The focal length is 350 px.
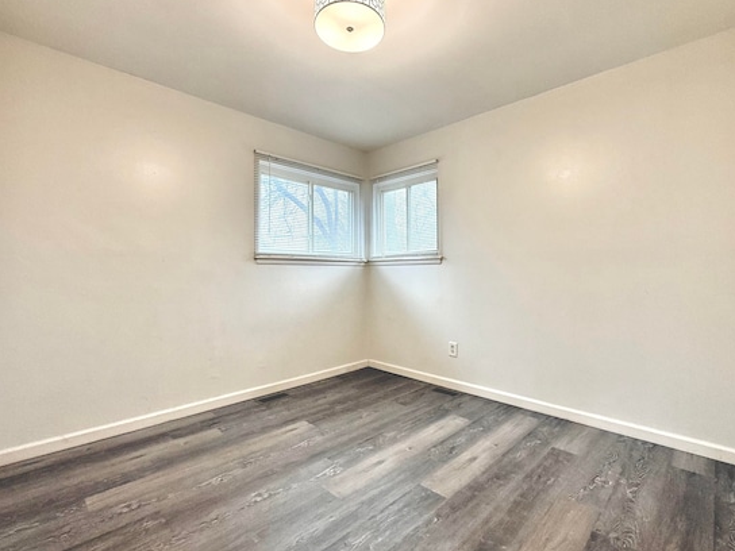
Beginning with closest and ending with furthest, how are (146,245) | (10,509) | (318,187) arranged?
(10,509)
(146,245)
(318,187)

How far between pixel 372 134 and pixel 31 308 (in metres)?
2.82

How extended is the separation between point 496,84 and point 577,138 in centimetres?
68

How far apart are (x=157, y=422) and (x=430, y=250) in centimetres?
253

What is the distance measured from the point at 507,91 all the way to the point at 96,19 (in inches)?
98.6

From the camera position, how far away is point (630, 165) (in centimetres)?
216

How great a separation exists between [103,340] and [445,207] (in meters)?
2.73

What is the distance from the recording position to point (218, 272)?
2.83 metres

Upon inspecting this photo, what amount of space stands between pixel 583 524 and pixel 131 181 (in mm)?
3133

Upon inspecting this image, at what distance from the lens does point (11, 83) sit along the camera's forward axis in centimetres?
207

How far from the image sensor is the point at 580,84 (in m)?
2.38

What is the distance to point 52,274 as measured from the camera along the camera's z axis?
2.17 metres

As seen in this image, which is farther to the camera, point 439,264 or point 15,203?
point 439,264

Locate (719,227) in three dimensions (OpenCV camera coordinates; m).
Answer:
(1.94, -0.26, 1.86)

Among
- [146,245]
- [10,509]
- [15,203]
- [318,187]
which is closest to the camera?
[10,509]

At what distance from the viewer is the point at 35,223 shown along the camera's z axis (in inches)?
83.7

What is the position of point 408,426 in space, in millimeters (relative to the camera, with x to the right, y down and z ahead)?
(288, 1031, 2377)

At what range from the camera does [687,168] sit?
1.95m

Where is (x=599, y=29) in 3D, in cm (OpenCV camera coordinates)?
(126, -133, 188)

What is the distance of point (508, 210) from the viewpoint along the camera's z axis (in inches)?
108

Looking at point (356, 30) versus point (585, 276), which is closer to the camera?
point (356, 30)

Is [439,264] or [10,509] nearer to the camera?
[10,509]

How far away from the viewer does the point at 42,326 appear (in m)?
2.14
